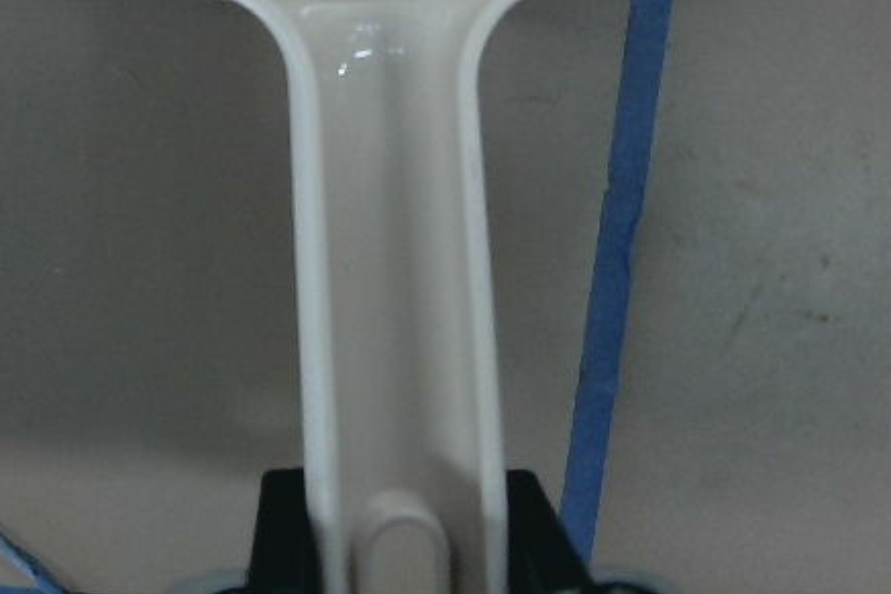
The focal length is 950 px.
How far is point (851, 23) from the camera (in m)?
0.233
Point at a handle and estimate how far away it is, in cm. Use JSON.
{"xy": [394, 284], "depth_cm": 14.8}
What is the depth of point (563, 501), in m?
0.241
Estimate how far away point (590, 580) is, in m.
0.120
